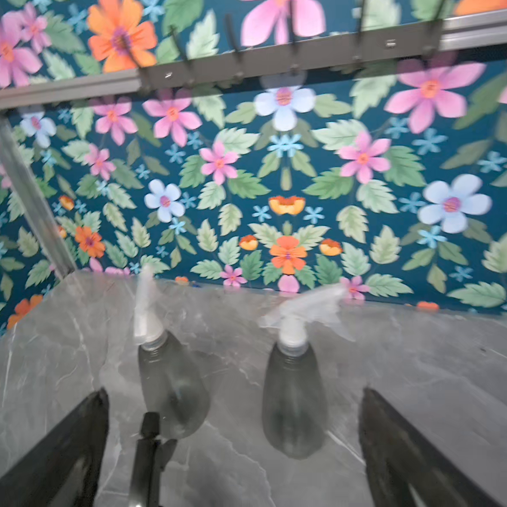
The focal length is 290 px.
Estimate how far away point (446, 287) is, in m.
0.503
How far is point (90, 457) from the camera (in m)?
0.091
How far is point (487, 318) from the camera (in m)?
0.482
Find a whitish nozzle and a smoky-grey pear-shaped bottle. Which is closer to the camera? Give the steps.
Whitish nozzle: pixel (149, 330), depth ≈ 33.6 cm
Smoky-grey pear-shaped bottle: pixel (175, 393), depth ≈ 37.5 cm
Comparison: 33.6 < 37.5
Closer: whitish nozzle
